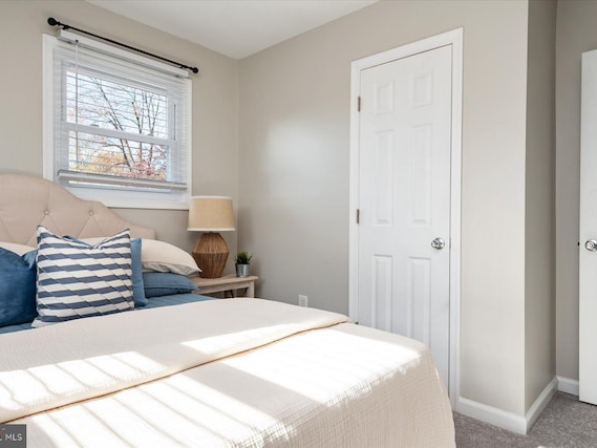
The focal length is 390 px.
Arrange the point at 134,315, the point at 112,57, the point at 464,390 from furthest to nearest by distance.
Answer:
the point at 112,57, the point at 464,390, the point at 134,315

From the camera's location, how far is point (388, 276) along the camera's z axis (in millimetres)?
2569

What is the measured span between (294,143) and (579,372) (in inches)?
96.0

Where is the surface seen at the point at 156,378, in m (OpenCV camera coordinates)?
(-0.37, 0.41, 1.02)

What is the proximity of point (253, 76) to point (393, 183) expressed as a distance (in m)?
1.72

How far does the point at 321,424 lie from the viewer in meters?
0.93

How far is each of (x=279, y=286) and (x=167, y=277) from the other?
1120mm

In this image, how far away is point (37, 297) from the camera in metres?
1.64

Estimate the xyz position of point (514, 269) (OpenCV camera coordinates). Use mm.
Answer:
(1131, 236, 2058)

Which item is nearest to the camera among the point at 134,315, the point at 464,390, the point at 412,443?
the point at 412,443

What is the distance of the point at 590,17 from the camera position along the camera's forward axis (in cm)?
239

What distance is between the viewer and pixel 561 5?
248 centimetres

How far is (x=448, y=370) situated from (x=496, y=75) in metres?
1.68

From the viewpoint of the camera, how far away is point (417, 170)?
2414 millimetres

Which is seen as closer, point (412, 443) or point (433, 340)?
point (412, 443)

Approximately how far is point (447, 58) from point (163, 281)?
213 cm

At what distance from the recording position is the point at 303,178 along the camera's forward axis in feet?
10.1

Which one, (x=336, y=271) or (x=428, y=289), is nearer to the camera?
(x=428, y=289)

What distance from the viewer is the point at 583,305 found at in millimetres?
2361

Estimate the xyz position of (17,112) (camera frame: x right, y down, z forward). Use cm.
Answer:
(-171, -68, 232)

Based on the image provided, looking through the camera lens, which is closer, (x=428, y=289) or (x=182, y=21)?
(x=428, y=289)

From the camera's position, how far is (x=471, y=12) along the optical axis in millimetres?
2201

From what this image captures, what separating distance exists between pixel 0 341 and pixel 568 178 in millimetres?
3027
